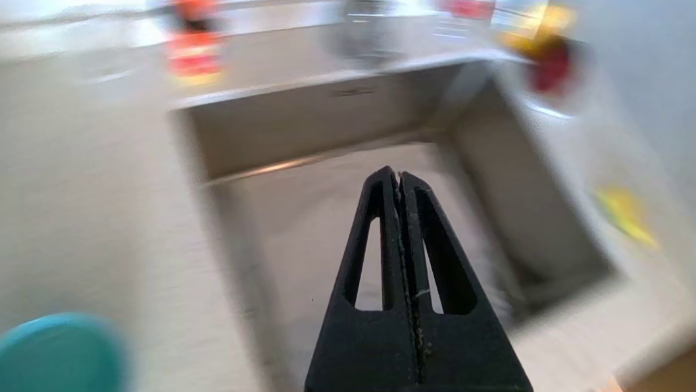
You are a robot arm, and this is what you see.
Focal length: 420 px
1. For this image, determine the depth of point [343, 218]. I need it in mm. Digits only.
605
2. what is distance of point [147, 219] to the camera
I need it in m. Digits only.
0.487
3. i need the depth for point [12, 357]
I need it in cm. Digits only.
37.3
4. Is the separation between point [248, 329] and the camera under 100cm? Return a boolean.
true
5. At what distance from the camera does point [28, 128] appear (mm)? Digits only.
492
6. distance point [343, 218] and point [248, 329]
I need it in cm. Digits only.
21.1
